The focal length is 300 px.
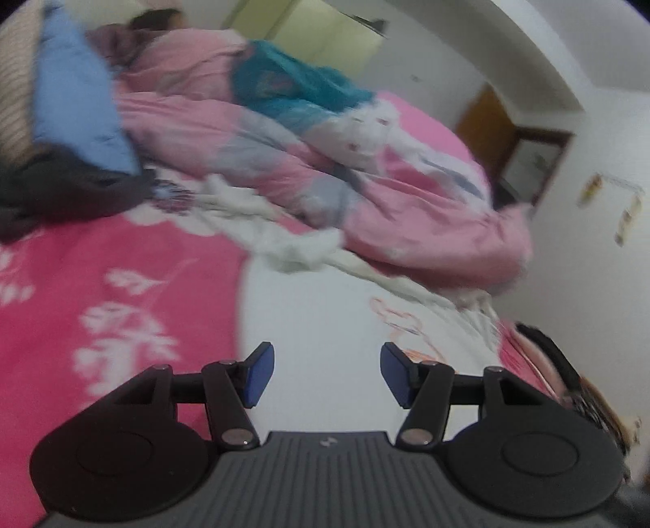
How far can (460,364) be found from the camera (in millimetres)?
446

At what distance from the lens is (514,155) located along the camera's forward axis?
2536mm

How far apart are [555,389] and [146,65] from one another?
4.834 ft

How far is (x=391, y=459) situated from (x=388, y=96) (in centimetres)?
103.9

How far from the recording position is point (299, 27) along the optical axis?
1.63 metres

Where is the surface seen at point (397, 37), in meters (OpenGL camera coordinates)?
(0.655, 2.225, -2.110)

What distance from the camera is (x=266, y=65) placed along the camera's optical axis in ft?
2.23

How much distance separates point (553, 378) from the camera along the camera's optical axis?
2.097 feet

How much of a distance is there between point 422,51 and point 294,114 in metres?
2.42

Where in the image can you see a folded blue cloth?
(77, 98)

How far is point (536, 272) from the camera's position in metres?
1.79

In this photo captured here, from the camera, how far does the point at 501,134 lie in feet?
7.77

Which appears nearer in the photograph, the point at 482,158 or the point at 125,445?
the point at 125,445

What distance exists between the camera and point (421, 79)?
230.8 cm

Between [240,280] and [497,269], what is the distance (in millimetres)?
664

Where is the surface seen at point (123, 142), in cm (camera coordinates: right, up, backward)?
(-29.3, 19.3, -33.1)

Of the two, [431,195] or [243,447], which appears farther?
[431,195]

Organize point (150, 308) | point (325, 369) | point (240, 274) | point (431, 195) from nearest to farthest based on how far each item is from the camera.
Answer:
point (150, 308) < point (325, 369) < point (240, 274) < point (431, 195)
